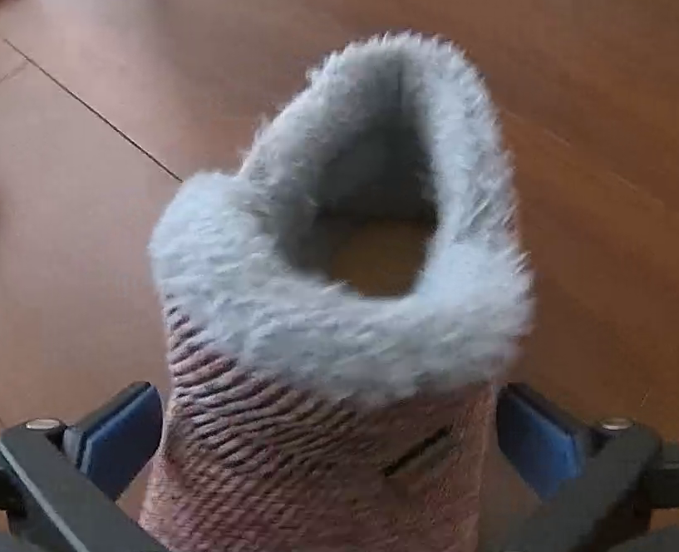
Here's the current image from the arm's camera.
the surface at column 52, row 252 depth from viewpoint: 28.6 cm
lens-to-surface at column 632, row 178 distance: 29.9 cm
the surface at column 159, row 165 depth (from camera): 31.3 cm
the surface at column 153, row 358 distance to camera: 25.6 cm
